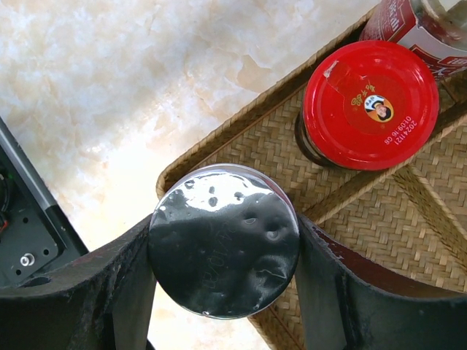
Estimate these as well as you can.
1. Would the red-lidded jar at [366, 120] go between two walls 30 millimetres apart?
no
2. Does the brown woven divided tray or the red-lidded jar at [366, 120] sit farther from the camera? Use a full sentence.
For the brown woven divided tray versus the red-lidded jar at [366, 120], the deeper object is the brown woven divided tray.
3. To pick up the silver-lidded jar at [224, 229], how wide is it across? Use a full sentence.
To grasp the silver-lidded jar at [224, 229], the gripper must open about 55 millimetres.
